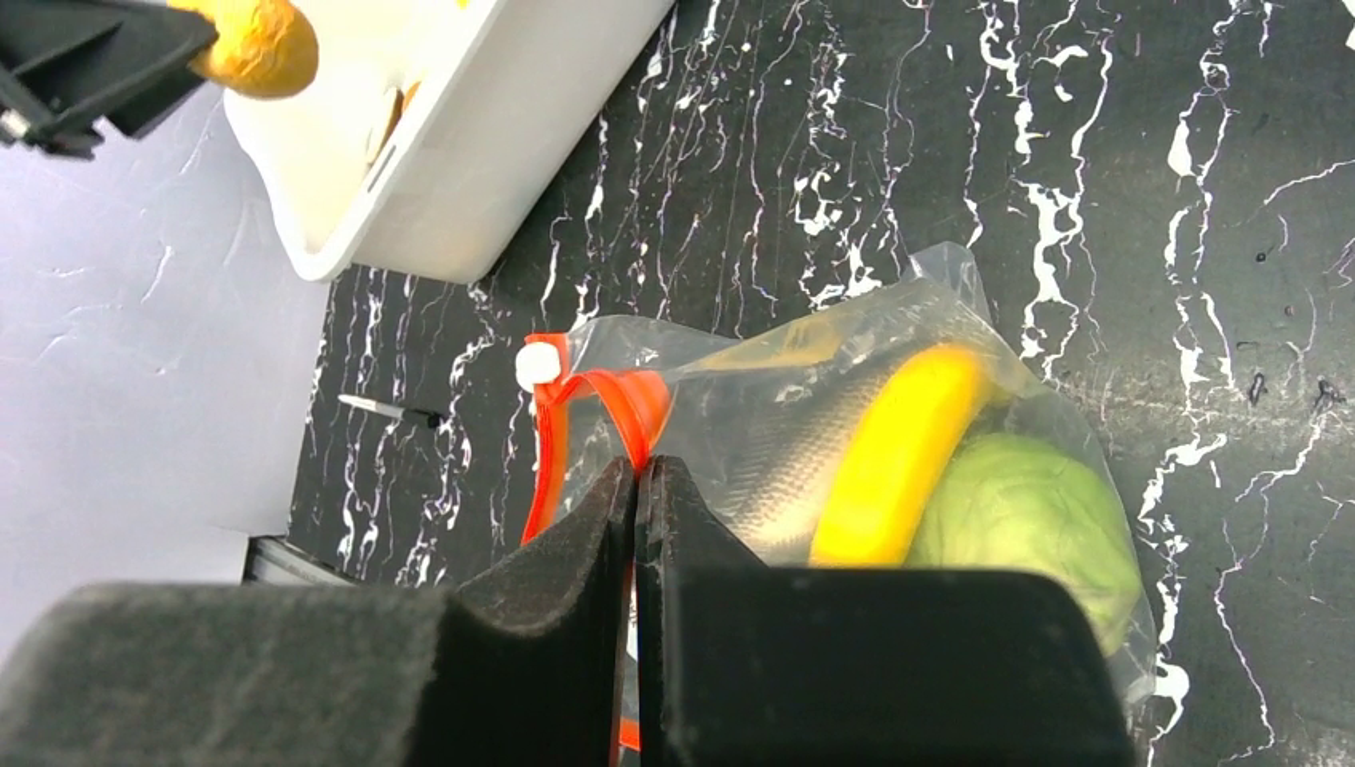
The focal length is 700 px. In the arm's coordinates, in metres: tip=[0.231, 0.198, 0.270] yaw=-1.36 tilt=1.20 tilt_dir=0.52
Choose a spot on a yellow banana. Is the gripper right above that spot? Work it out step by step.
Yellow banana: at (895, 454)
Spot straight below the gripper: (871, 497)
Offset right in the image ≈ 0.007 m
Offset up in the image ≈ 0.016 m
Image right, in the arm's axes = (cos(yaw), sin(yaw)) = (cos(-1.36), sin(-1.36)) = (0.209, -0.978)
Image up, in the arm's axes = (-sin(yaw), cos(yaw)) = (0.978, 0.209)
Move = offset right × image right + offset up × image up = 0.007 × (0.209, -0.978) + 0.016 × (0.978, 0.209) = (0.017, -0.004) m
Goal = tip + move = (0.231, 0.198) + (0.017, -0.004) = (0.248, 0.194) m
Length of the move = √(0.017² + (-0.004)²) = 0.017 m
Lined up (within 0.02 m)? 0.017 < 0.02, so yes
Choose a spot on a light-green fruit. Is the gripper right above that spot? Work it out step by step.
Light-green fruit: at (1023, 512)
Spot straight below the gripper: (871, 497)
Offset right in the image ≈ 0.044 m
Offset up in the image ≈ -0.005 m
Image right, in the arm's axes = (cos(yaw), sin(yaw)) = (cos(-1.36), sin(-1.36)) = (0.209, -0.978)
Image up, in the arm's axes = (-sin(yaw), cos(yaw)) = (0.978, 0.209)
Move = offset right × image right + offset up × image up = 0.044 × (0.209, -0.978) + (-0.005) × (0.978, 0.209) = (0.004, -0.044) m
Goal = tip + move = (0.231, 0.198) + (0.004, -0.044) = (0.235, 0.154) m
Length of the move = √(0.004² + (-0.044)²) = 0.044 m
Lined up (within 0.02 m)? 0.044 ≥ 0.02, so no
